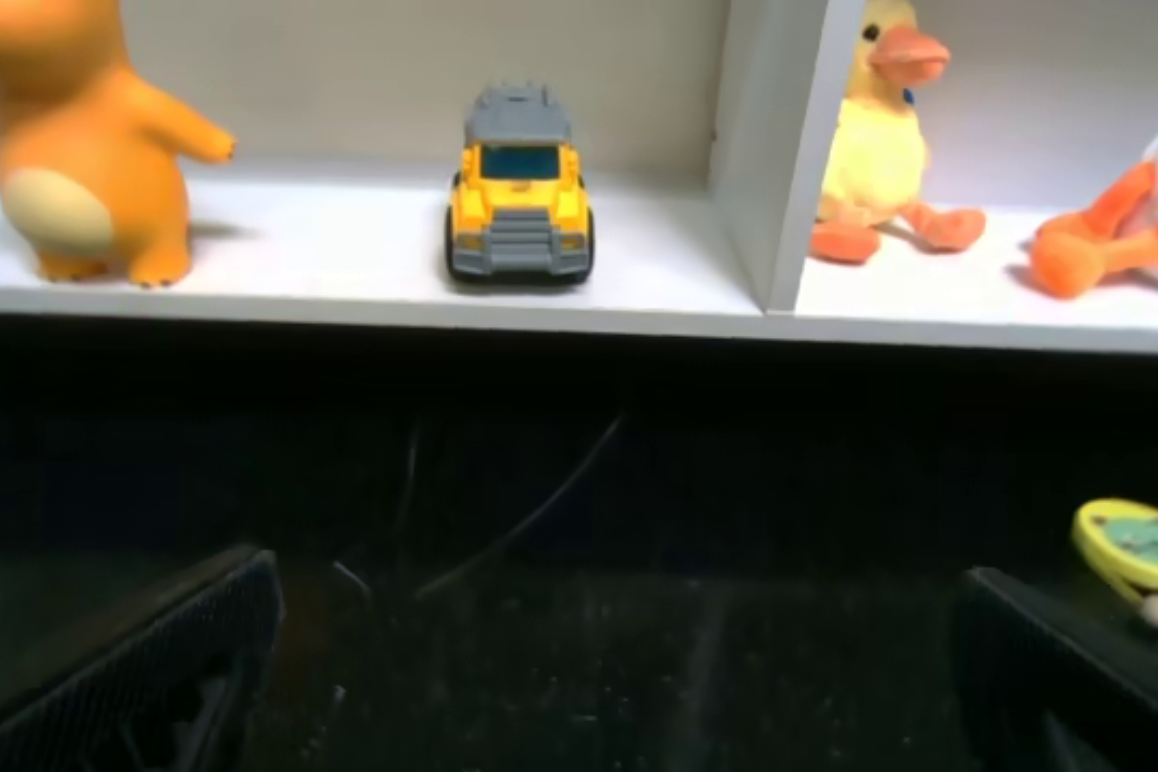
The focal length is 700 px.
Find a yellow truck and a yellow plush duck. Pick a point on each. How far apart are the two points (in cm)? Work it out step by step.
Yellow truck: pixel (518, 216), depth ~ 27.9 cm
Yellow plush duck: pixel (878, 160), depth ~ 34.1 cm
Gap across the image ~ 17.6 cm
Depth gap = 34.1 - 27.9 = 6.2 cm
Straight-line distance = sqrt(gap across the image**2 + depth gap**2) = sqrt(17.6**2 + 6.2**2) = 18.7 cm
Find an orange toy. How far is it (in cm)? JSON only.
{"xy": [87, 130], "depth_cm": 27.1}
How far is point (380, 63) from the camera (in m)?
0.422
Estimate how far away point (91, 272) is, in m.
0.301
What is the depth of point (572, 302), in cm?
29.8
